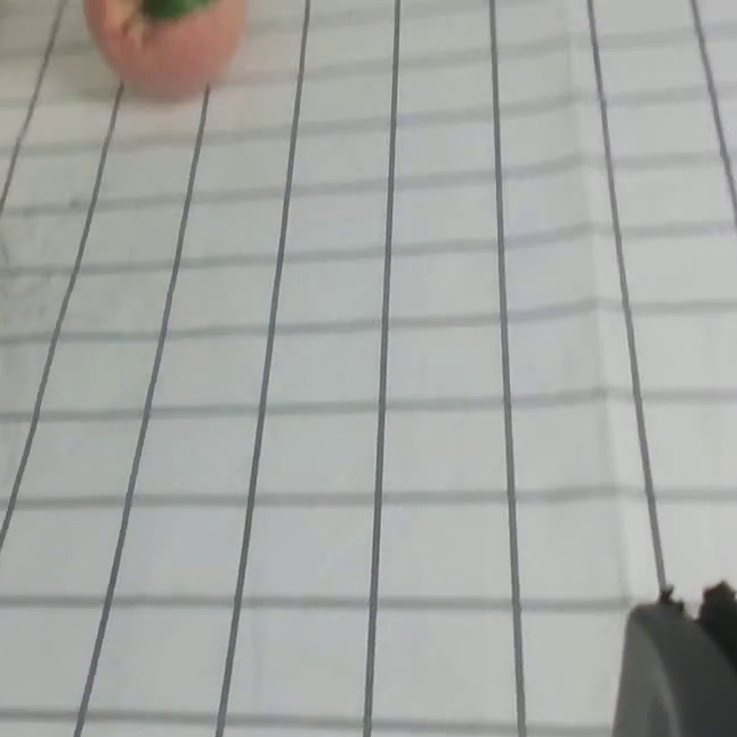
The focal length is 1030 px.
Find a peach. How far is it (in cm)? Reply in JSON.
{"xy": [169, 53], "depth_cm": 48.6}
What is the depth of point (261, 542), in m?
0.370
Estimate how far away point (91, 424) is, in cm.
41.4
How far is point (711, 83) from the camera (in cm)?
45.5
